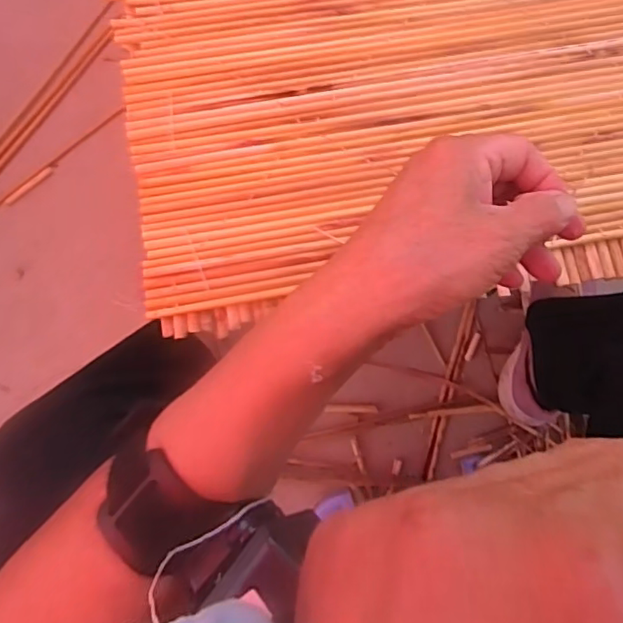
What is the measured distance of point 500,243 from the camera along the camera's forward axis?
211 mm

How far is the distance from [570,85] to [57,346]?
0.771m

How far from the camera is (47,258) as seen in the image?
0.815m

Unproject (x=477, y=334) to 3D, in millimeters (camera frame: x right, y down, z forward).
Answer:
(241, 23, 775)

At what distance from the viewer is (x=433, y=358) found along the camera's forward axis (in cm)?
78.3

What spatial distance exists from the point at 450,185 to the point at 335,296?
0.215 feet

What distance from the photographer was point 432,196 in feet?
0.693

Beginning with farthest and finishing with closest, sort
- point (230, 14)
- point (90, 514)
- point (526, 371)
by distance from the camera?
point (526, 371), point (230, 14), point (90, 514)

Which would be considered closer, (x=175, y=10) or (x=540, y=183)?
(x=540, y=183)

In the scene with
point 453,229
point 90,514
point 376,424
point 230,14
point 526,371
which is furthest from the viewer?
point 376,424

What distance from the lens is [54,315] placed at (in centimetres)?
83.6

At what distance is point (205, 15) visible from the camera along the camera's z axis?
14.42 inches

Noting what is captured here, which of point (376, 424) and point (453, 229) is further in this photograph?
point (376, 424)

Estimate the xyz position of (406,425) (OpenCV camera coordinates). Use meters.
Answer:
(0.139, 0.147, 0.799)

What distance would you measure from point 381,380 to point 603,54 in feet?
1.736

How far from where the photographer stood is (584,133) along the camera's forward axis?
14.24 inches

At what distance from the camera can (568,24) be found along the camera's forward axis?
35.7 centimetres

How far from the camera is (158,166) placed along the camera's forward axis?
14.72 inches

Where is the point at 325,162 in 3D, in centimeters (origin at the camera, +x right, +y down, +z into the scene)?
(1.2, -11.0, 37.2)

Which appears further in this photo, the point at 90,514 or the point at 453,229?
the point at 90,514

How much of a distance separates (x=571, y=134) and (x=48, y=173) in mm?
725

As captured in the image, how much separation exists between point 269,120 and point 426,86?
11.9 centimetres

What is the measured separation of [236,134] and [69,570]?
0.261m
